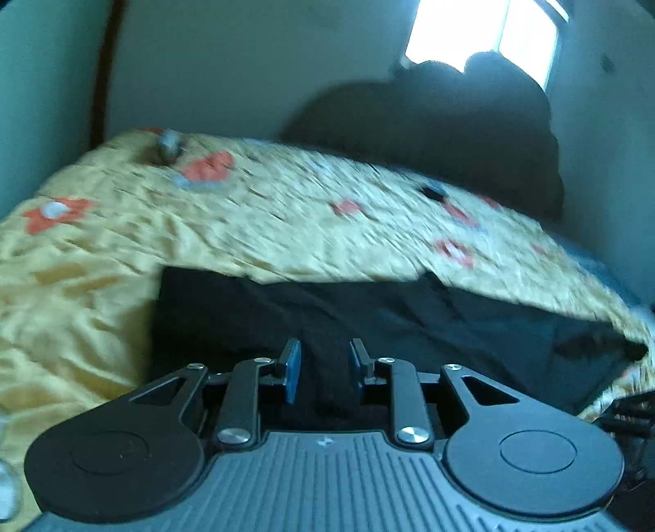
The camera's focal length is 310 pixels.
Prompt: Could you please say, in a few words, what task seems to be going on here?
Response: Handling or folding cloth on a bed

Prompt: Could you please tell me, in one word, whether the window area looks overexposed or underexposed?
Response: Overexposed

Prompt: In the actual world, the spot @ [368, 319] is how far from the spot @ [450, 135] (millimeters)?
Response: approx. 1333 mm

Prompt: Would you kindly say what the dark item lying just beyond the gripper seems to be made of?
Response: Black fabric

